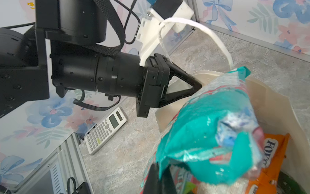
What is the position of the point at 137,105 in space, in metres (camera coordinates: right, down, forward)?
(-0.021, 0.009, 0.200)

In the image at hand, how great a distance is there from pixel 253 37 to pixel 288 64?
162mm

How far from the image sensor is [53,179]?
590mm

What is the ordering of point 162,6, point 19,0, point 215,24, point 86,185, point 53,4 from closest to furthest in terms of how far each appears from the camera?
point 53,4 < point 162,6 < point 19,0 < point 86,185 < point 215,24

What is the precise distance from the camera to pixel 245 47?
0.53 m

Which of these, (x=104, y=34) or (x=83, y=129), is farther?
(x=83, y=129)

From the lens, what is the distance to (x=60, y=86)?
19.5 centimetres

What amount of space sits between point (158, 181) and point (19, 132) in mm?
657

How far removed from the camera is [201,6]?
64.8 cm

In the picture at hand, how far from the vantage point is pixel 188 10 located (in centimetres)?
18.0

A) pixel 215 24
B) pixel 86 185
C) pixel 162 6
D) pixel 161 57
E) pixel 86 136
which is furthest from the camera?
pixel 215 24

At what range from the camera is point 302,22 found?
1.316 feet

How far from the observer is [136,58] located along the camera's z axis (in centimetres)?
21.2

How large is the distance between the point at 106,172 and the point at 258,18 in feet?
2.26

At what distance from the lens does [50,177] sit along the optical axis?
60.0 cm

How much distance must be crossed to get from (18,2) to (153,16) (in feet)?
1.32

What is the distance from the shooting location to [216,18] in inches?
24.82

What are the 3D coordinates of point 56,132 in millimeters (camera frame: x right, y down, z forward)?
(-376, 124, 625)

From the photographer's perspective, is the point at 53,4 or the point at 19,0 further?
the point at 19,0

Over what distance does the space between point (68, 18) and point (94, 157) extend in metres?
0.51

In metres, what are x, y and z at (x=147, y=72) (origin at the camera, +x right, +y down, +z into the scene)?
(-0.008, -0.027, 0.177)

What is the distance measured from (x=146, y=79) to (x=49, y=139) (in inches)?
24.16
